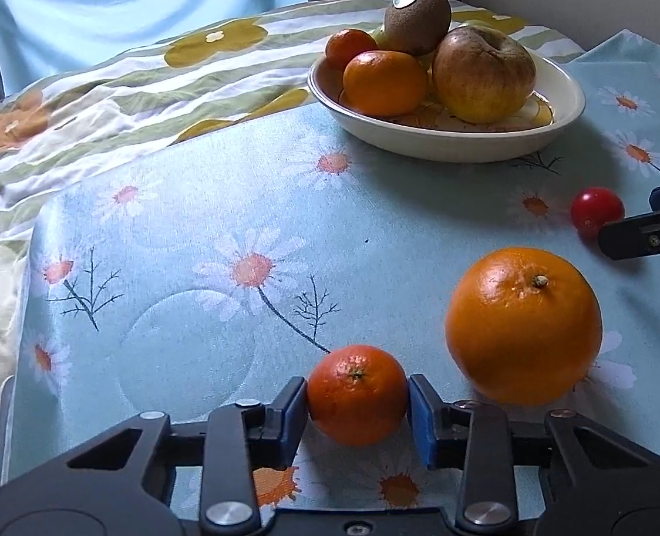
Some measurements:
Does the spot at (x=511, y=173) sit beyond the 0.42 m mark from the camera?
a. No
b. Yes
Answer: a
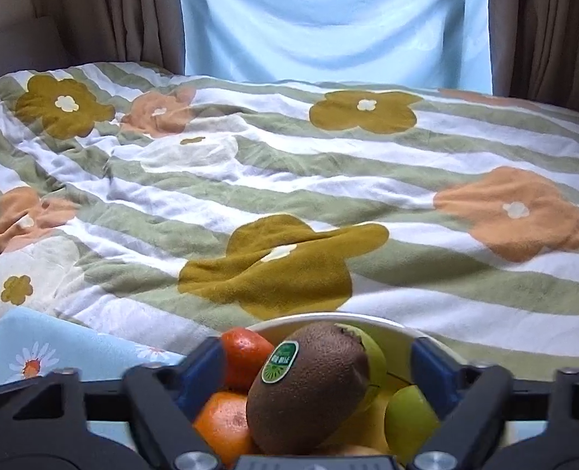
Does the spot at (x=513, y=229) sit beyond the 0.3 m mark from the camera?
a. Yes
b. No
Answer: a
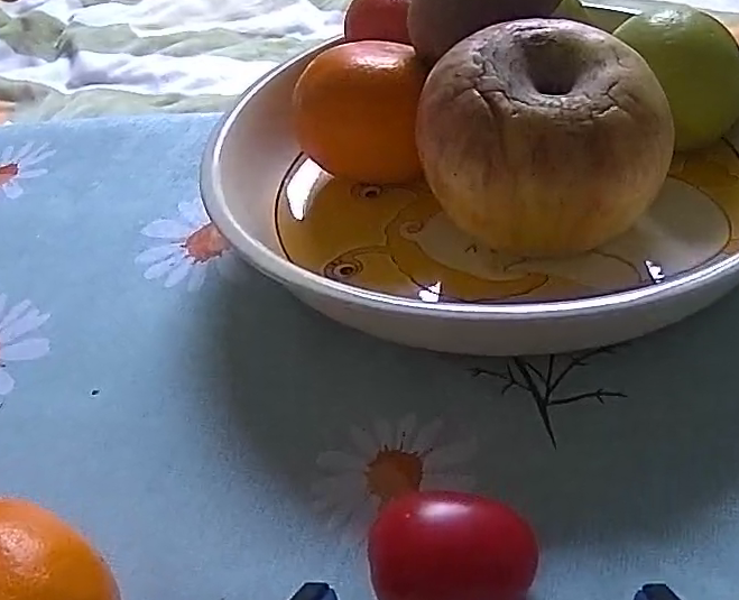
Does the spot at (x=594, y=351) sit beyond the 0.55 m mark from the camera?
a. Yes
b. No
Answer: b
